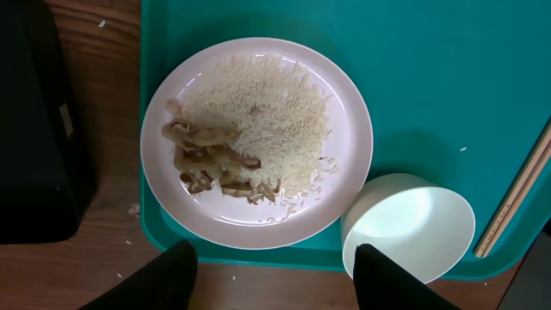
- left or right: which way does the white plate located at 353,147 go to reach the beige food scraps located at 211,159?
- left
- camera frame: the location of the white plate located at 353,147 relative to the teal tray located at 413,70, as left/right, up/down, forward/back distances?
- left by 4.7 cm, then down by 6.3 cm, then forward by 1.1 cm
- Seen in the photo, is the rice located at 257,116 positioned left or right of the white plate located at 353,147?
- left
